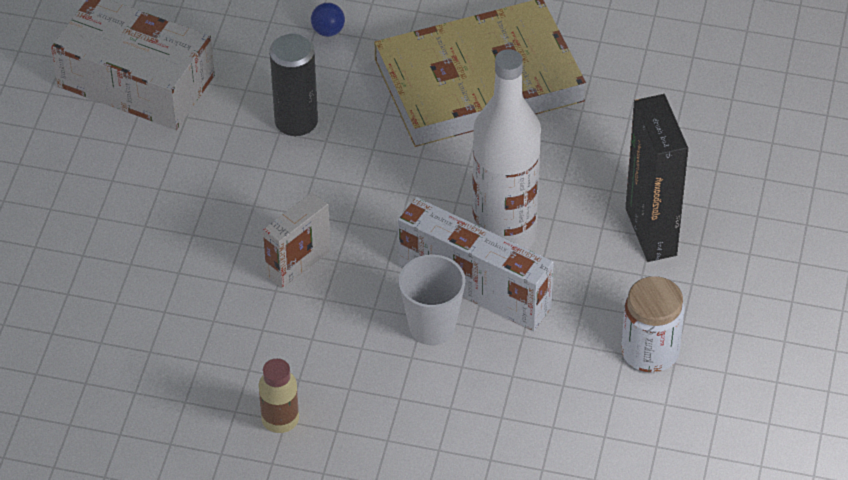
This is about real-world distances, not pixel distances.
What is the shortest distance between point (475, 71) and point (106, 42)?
44.9cm

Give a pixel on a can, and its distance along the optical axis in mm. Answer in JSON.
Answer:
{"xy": [294, 84], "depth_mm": 3298}

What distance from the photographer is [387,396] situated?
3136 millimetres

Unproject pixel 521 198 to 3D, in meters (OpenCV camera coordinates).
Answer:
(0.111, -0.047, 3.181)

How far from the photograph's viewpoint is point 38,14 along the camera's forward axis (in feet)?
11.50

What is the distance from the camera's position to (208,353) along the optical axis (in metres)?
3.17

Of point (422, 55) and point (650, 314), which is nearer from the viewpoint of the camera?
point (650, 314)

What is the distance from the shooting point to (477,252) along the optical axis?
124.05 inches

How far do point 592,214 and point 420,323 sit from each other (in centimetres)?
28.5

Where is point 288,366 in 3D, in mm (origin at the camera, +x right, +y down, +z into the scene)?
(-148, 138, 3049)

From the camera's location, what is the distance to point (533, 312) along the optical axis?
3163mm

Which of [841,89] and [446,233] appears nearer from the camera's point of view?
[446,233]

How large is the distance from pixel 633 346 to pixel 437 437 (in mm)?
243

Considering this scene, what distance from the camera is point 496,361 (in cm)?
316.5

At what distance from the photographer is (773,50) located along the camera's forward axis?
3461 millimetres

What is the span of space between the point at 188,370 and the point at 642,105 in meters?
0.59

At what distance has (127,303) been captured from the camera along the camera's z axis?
3.22 m
